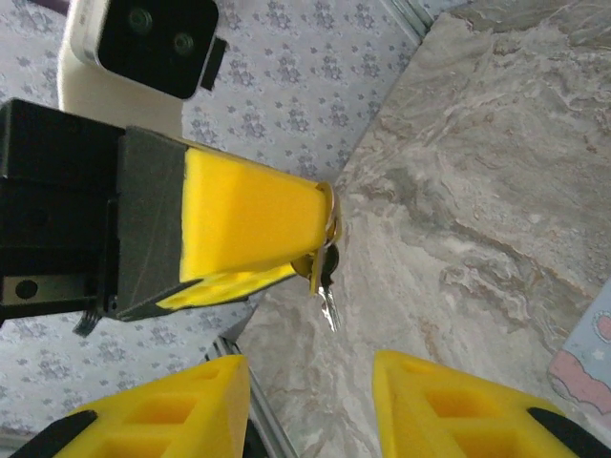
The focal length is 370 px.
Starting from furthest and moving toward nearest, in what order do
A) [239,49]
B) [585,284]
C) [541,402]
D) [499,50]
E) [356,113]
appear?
[356,113]
[239,49]
[499,50]
[585,284]
[541,402]

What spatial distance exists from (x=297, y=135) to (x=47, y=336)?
0.511m

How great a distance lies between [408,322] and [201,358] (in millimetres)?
434

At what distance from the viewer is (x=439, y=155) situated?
19.85 inches

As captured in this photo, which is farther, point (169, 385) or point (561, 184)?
point (561, 184)

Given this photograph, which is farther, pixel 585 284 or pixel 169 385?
pixel 585 284

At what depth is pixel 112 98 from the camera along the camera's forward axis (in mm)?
118

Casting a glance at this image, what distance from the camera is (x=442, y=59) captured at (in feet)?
1.976

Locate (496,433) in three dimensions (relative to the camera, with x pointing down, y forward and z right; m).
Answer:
(0.033, 0.058, 0.030)

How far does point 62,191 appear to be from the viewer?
106 mm

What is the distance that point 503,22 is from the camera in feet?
1.749

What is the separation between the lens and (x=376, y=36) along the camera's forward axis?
2.245ft

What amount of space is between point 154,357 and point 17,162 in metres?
0.631

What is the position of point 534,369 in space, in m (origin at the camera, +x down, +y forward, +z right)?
(0.117, 0.304, 0.187)

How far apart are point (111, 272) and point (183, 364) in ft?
2.074

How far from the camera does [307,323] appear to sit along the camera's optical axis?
54.3 cm

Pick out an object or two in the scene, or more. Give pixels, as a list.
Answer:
- small silver key (327,291)

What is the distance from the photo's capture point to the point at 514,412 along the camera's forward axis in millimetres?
62
